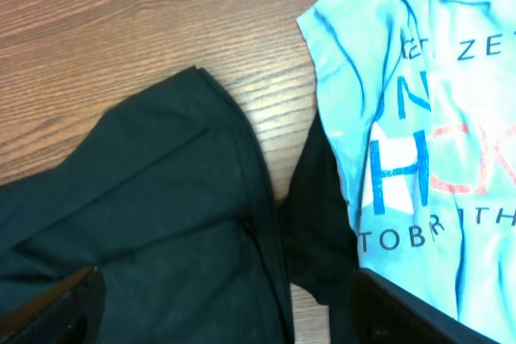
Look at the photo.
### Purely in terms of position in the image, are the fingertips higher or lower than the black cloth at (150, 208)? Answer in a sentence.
The fingertips are lower in the image.

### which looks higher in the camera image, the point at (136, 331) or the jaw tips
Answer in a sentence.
The jaw tips are higher in the camera image.

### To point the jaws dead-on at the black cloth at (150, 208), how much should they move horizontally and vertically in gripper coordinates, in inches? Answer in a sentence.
The gripper should go 3.0 inches to the left and 3.5 inches down.

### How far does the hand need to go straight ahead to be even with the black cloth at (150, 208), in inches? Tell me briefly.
7.5 inches or so.

